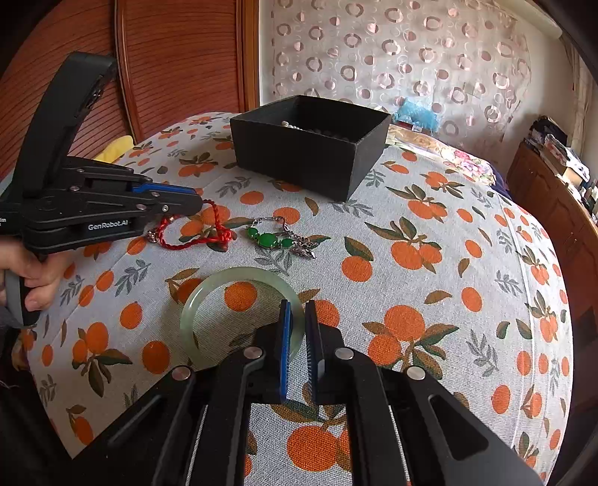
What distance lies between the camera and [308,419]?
0.298ft

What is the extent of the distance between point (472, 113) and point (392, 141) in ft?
3.528

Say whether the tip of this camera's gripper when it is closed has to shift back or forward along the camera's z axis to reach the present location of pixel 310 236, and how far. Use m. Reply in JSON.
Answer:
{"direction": "forward", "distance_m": 0.038}

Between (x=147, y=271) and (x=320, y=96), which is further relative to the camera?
(x=320, y=96)

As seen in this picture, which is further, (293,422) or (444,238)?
(444,238)

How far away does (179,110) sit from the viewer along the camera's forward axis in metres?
0.794

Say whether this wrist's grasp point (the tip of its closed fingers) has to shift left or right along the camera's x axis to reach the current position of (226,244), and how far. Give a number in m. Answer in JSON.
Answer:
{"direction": "left", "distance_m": 0.053}

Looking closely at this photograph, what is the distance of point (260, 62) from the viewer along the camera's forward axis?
165.8 cm

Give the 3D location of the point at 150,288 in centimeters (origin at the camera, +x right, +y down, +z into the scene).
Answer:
(-10.3, 2.5, 13.6)

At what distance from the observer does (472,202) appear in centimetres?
20.8

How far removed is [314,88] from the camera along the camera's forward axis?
170.7 centimetres

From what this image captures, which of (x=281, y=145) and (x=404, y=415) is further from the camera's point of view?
(x=281, y=145)

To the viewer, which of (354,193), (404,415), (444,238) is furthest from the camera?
(354,193)

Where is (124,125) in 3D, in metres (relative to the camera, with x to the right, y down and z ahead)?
(-0.678, -0.495, 0.604)

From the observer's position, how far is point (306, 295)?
0.449 feet

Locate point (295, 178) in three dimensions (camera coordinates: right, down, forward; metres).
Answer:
(-0.002, -0.066, 0.201)

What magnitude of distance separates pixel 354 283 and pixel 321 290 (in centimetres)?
2.2

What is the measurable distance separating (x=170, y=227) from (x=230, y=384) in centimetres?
15.5

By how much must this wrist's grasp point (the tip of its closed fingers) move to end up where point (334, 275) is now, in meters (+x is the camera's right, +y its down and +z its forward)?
(0.022, -0.021, 0.017)

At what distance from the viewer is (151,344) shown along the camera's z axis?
11.1cm

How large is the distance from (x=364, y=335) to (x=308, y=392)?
0.044m

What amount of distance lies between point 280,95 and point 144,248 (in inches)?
90.77

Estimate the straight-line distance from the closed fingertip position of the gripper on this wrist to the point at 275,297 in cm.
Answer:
1.9

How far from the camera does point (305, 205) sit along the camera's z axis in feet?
0.623

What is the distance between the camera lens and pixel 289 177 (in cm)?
20.5

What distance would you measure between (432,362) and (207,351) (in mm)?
129

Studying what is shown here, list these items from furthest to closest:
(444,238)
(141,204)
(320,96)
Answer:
(320,96) > (444,238) > (141,204)
